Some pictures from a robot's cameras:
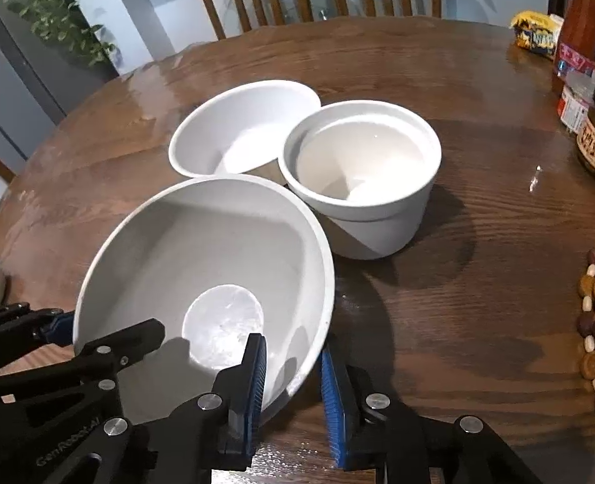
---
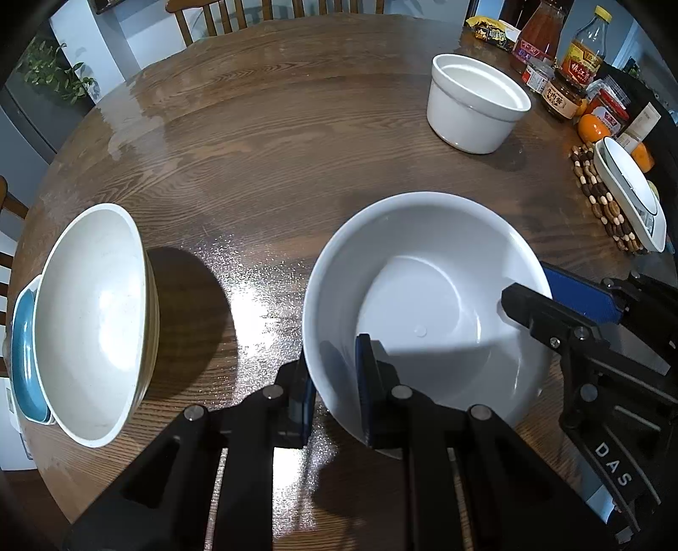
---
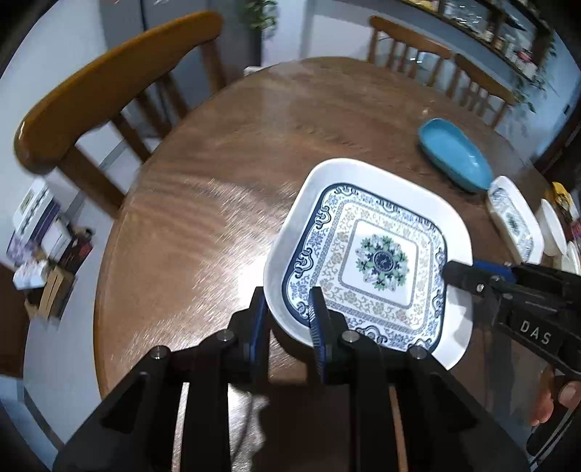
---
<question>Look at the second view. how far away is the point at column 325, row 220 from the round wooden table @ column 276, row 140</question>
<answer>87 mm.</answer>
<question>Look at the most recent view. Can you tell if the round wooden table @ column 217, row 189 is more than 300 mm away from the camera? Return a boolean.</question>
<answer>False</answer>
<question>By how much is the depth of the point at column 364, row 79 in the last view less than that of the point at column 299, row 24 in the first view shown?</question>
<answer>96 mm.</answer>
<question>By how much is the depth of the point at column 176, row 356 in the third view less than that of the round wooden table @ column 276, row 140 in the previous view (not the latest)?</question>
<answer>113 mm.</answer>
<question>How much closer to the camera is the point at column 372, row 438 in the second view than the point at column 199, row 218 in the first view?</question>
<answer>110 mm.</answer>
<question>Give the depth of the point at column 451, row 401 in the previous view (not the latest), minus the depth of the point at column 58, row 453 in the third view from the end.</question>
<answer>60 mm.</answer>
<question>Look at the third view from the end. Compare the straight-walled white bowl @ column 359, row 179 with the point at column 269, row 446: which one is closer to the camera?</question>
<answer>The point at column 269, row 446.</answer>
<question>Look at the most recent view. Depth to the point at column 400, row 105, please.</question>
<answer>301 mm.</answer>
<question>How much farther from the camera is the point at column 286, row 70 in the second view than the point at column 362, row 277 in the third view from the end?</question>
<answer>45 mm.</answer>
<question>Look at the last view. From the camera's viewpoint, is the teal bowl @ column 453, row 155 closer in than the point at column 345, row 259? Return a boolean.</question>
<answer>False</answer>
